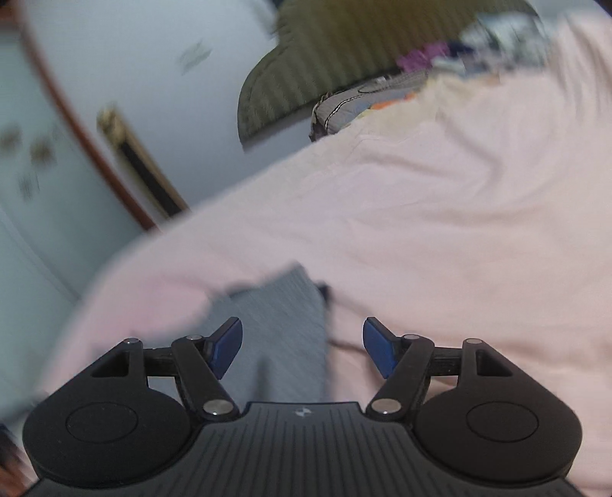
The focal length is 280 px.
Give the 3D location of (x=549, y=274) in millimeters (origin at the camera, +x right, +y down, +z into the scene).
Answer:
(172, 11, 148)

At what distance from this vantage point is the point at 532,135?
25.3cm

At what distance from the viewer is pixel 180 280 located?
17.19 inches

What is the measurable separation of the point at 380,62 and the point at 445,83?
2.747 ft

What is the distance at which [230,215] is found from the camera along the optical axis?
1.758 ft

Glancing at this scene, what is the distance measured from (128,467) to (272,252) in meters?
0.324

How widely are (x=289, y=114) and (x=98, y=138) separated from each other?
1098 millimetres

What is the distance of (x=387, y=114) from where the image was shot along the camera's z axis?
1.725 feet

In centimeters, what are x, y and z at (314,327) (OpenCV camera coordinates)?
(0.8, 5.6, 22.7)

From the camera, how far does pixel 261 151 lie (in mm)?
1401

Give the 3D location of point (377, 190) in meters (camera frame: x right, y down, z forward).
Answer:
(0.090, -0.084, 0.340)

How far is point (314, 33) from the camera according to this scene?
3.376 feet

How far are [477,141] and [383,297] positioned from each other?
0.257 m

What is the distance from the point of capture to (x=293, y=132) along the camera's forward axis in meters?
1.349

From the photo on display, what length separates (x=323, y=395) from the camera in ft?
0.594

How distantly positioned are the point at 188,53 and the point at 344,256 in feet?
4.643

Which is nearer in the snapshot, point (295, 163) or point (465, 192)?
point (465, 192)

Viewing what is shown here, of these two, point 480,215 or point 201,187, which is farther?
point 201,187

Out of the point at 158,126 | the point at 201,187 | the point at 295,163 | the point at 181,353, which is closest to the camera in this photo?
the point at 181,353

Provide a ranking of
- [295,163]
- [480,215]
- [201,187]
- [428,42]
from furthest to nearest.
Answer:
[201,187] > [428,42] > [295,163] > [480,215]

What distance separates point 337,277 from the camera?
0.267 metres

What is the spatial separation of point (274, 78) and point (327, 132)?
56.9 centimetres

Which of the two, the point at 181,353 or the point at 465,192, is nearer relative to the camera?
the point at 181,353
